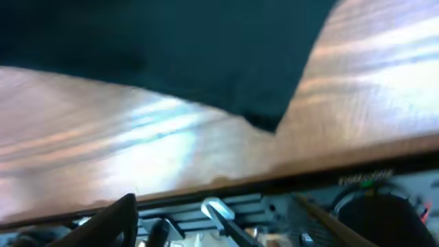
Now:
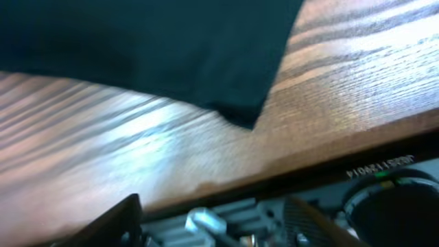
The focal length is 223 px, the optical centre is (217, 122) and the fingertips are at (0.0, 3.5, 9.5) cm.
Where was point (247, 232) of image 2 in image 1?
[251, 222]
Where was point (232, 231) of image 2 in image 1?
[239, 220]
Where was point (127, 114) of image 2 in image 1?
[157, 114]
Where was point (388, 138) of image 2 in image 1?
[376, 157]
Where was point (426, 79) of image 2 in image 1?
[408, 113]
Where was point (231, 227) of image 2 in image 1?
[238, 216]
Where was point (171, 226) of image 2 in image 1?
[187, 210]
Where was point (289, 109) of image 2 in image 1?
[296, 124]
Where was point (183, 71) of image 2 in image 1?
[215, 85]
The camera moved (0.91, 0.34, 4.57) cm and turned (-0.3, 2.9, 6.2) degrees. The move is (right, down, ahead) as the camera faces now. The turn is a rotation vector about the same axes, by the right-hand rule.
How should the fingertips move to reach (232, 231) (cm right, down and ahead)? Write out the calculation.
In image 1: (239, 220)
Lens distortion: small
Corrected for the turn = (239, 220) rotated by (0.3, -2.9, -6.2) degrees = (238, 216)
Shift in y = 216 - 231 = -15 px
Pixels from centre = 216 - 122 = 94 px
Depth = (focal length * move down - pixels from centre * move ahead) / shift = (223 * 0.34 - 94 * 4.57) / (-15) = (75.82 - 429.58) / (-15) = -353.76 / (-15) = 23.6 cm
Right of the camera = (x - centre x) * depth / focal length = (232 - 217) * 23.6 / 223 = 1.6 cm
Down from the camera = (y - centre y) * depth / focal length = (231 - 122) * 23.6 / 223 = 11.5 cm
From the fingertips = (right, down, depth) - fingertips = (1.6, 11.5, 23.6) - (0.0, 3.5, 9.5) = (1.6, 8.0, 14.1) cm
Is that point where the fingertips would close? no
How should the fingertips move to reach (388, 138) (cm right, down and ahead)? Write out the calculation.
In image 1: (376, 157)
Lens distortion: small
Corrected for the turn = (376, 157) rotated by (0.3, -2.9, -6.2) degrees = (362, 138)
Shift in x = 362 - 388 = -26 px
Pixels from centre = 362 - 217 = 145 px
Depth = (focal length * move right - pixels from centre * move ahead) / shift = (223 * 0.91 - 145 * 4.57) / (-26) = (202.93 - 662.65) / (-26) = -459.72 / (-26) = 17.7 cm
Right of the camera ≈ 13.8 cm
Down from the camera ≈ 1.3 cm
From the fingertips = (right, down, depth) - fingertips = (13.8, 1.3, 17.7) - (0.0, 3.5, 9.5) = (13.8, -2.2, 8.2) cm
Is that point where the fingertips would close? no
